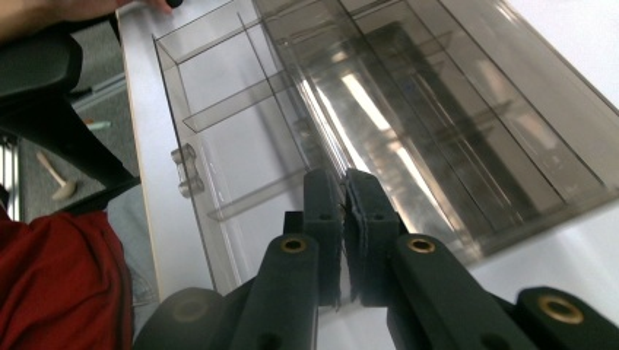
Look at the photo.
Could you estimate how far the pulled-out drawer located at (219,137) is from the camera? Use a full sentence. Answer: Looking through the camera, the pulled-out drawer located at (219,137) is about 30.2 centimeters away.
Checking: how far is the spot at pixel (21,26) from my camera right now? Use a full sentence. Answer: Relative to the camera, the spot at pixel (21,26) sits at a depth of 36.0 centimeters.
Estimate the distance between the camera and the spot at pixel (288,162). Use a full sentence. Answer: As far as I can tell, the spot at pixel (288,162) is 28.0 centimeters from the camera.
